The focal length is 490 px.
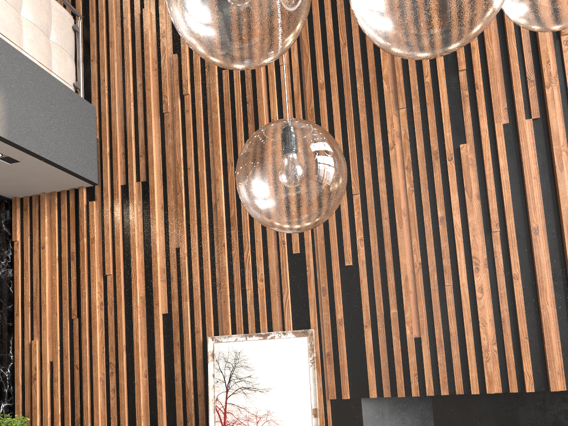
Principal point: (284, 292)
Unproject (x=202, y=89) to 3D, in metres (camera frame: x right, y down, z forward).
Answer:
(-0.59, -1.46, 3.50)

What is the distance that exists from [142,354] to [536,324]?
2545 millimetres

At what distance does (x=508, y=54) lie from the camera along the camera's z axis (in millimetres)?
2978

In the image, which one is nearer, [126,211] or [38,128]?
[38,128]

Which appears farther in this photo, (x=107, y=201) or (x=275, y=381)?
(x=107, y=201)

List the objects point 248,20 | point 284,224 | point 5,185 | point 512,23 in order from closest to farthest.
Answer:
point 248,20 < point 284,224 < point 512,23 < point 5,185

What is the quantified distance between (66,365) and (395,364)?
2346 millimetres

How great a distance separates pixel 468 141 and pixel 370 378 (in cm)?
159

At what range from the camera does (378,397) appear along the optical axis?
10.2ft

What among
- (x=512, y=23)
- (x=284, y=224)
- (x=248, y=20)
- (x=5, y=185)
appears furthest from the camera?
(x=5, y=185)

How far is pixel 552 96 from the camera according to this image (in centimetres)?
287

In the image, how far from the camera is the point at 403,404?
3.22 meters

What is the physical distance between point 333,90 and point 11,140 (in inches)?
79.0

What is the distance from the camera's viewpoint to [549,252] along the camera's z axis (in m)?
2.84

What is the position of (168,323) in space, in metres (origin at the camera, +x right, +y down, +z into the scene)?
(-0.81, 0.22, 3.40)

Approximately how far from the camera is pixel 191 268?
339 centimetres

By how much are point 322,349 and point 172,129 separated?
1911 millimetres

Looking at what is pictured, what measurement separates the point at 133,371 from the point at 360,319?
5.37 ft

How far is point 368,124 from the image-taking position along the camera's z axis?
3.17 m

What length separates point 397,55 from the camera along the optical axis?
747 mm

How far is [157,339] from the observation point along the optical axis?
3364 mm

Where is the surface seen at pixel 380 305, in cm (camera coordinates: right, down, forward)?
(60, 8, 304)

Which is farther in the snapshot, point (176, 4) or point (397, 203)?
point (397, 203)
